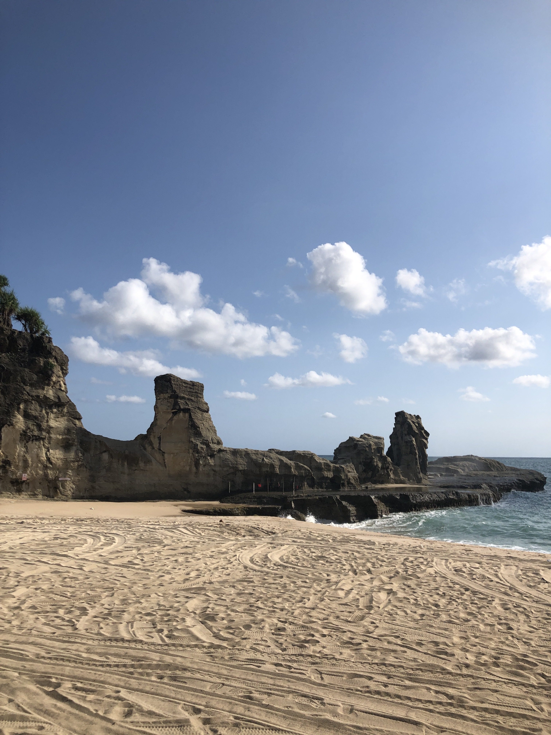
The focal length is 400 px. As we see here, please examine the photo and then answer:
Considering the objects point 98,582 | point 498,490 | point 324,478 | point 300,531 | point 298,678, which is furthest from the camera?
point 498,490

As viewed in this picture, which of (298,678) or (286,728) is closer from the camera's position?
(286,728)

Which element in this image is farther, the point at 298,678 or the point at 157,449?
the point at 157,449

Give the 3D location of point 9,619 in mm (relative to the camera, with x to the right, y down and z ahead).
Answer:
(-3297, 3119, 4957)

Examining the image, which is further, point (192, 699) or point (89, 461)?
point (89, 461)

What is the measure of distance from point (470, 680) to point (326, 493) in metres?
21.2

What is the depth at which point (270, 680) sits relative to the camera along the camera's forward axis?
385 cm

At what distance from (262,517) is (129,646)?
538 inches

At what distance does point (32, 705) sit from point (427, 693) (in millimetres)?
3446

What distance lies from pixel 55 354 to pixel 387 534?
57.9 ft

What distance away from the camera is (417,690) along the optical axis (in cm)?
377

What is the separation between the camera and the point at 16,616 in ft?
16.6

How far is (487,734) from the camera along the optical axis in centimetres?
322

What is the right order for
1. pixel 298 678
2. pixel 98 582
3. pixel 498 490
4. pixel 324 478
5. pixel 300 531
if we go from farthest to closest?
pixel 498 490, pixel 324 478, pixel 300 531, pixel 98 582, pixel 298 678

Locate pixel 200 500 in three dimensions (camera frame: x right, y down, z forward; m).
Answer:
(-4.11, 7.28, 21.89)

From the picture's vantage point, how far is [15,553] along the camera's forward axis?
8.12 metres

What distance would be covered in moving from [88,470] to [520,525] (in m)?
22.1

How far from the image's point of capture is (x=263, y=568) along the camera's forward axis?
7.88 m

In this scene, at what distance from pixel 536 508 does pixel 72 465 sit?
3186 cm

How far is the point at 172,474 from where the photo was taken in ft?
71.7

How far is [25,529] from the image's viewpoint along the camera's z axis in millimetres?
10953

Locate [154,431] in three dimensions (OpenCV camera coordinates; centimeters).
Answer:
(-661, 349, 2192)

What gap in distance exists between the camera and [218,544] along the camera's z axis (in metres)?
10.2
